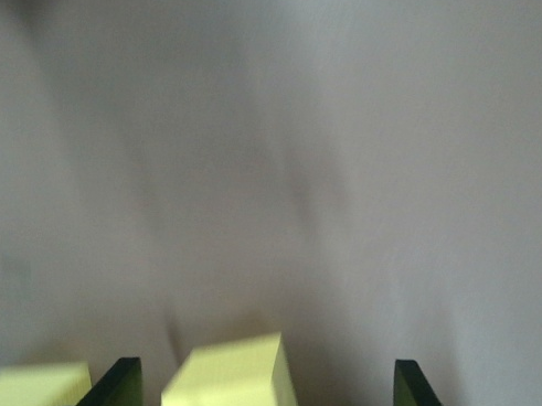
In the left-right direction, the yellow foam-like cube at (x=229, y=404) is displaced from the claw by 2.4 centimetres left.
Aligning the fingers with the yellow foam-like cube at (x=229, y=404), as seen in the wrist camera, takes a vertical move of 3.6 centimetres down.
